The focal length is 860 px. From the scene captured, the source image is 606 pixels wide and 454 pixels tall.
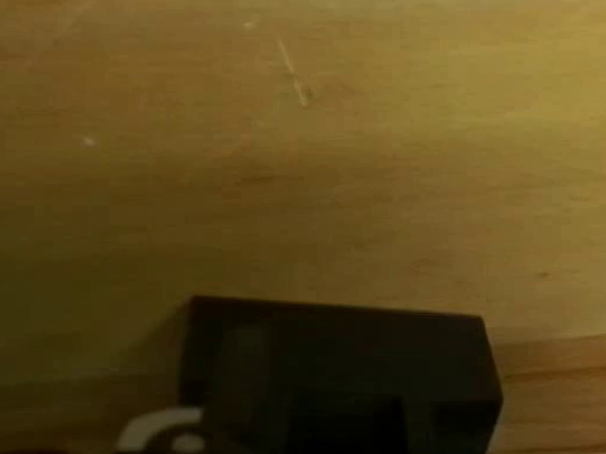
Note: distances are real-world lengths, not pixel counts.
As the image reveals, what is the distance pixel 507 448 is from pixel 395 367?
7.3 cm

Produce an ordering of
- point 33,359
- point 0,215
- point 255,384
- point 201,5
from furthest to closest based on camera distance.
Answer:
point 33,359 → point 0,215 → point 201,5 → point 255,384

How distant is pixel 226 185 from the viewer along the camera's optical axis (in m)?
0.203

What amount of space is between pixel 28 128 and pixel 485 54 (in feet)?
0.332

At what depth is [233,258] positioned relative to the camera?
215mm

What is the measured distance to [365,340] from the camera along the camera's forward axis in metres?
0.213

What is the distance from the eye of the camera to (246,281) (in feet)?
0.721

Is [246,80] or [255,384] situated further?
[246,80]

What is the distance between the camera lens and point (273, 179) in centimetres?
20.2

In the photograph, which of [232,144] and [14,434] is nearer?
[232,144]

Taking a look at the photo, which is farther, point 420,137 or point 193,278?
point 193,278

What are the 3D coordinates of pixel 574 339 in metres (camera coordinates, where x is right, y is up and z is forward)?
(0.074, -0.030, 0.231)

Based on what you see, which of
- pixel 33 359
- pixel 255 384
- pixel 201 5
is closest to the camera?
pixel 255 384

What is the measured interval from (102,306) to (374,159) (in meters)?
0.082

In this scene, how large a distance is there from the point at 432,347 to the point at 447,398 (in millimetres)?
18

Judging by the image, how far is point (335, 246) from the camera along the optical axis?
21.2 cm

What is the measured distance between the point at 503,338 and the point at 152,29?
4.77 inches

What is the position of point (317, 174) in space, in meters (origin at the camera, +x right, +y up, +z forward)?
(0.003, 0.012, 0.201)

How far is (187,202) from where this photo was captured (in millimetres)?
205

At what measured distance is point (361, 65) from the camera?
0.184 m

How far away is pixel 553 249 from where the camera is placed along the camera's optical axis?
0.699ft

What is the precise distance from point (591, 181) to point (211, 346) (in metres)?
0.100

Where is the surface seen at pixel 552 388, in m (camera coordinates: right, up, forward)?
(0.071, -0.046, 0.241)
